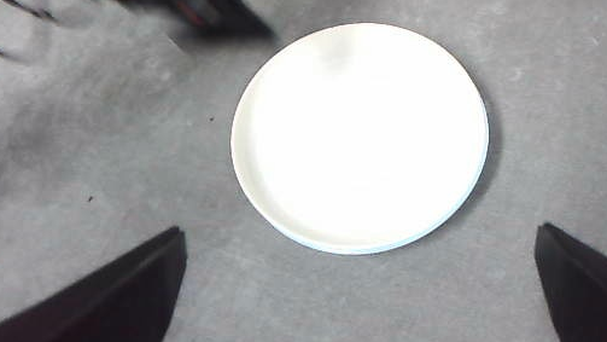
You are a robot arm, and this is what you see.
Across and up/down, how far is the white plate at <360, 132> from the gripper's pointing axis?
left: 0.001 m and down: 0.110 m

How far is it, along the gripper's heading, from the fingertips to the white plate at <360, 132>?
0.318 m

